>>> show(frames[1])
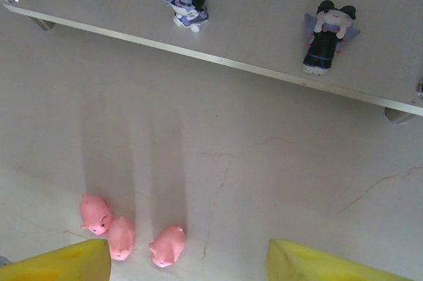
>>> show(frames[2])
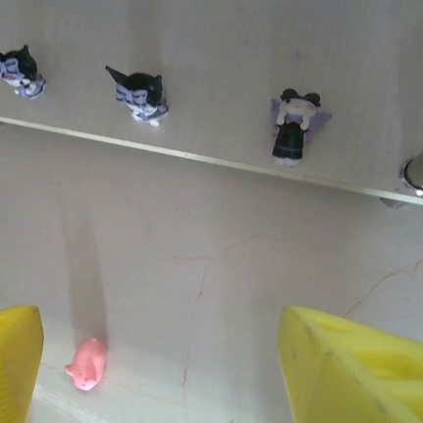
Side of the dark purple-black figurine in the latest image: right.
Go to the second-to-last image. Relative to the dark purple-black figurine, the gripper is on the left.
